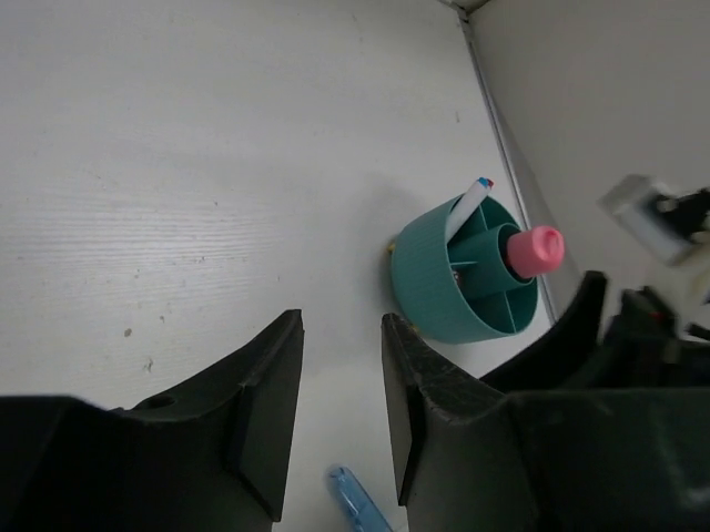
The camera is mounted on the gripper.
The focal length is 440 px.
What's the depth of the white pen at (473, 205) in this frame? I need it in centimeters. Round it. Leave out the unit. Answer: 43
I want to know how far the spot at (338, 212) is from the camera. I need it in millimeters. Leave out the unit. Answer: 450
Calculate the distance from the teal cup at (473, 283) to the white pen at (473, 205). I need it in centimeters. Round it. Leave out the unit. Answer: 8
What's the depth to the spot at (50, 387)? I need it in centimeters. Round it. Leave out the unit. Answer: 26
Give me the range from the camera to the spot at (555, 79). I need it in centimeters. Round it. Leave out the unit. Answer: 71
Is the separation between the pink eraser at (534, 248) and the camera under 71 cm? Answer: Yes
